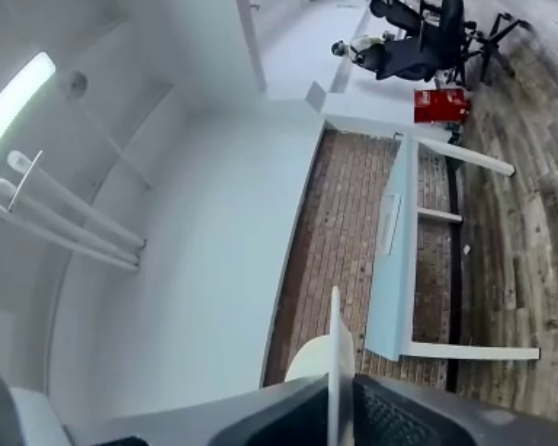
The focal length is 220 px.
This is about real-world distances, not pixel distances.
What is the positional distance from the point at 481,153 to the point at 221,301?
2386mm

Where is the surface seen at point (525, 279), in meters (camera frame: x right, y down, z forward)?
(1.238, 0.222, 0.643)

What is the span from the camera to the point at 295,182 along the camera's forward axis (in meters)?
1.948

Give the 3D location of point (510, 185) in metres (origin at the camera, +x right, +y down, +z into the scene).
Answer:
(1.393, -0.339, 0.909)

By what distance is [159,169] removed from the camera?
2504 mm

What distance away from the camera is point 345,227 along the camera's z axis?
177.6 cm

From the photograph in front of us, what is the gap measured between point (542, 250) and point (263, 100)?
8.708 ft

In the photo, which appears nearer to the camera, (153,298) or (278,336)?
(278,336)

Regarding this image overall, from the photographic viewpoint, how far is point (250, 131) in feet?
7.930

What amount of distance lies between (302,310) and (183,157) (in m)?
2.043

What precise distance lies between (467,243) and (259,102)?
2.460 m

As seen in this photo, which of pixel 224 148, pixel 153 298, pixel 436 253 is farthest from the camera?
pixel 224 148

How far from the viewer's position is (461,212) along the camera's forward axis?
60.27 inches

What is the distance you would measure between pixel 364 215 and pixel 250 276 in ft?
3.450

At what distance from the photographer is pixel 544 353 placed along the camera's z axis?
377 mm

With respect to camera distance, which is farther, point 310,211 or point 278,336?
point 310,211

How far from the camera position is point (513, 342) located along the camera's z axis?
23.10 inches

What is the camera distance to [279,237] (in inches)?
68.16

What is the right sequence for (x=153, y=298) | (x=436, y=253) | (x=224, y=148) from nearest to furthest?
(x=436, y=253)
(x=153, y=298)
(x=224, y=148)

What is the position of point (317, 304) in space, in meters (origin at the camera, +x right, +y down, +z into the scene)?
(0.268, 0.599, 1.534)

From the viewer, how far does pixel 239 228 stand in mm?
1859

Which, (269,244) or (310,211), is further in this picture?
(310,211)

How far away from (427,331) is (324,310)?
0.812 metres
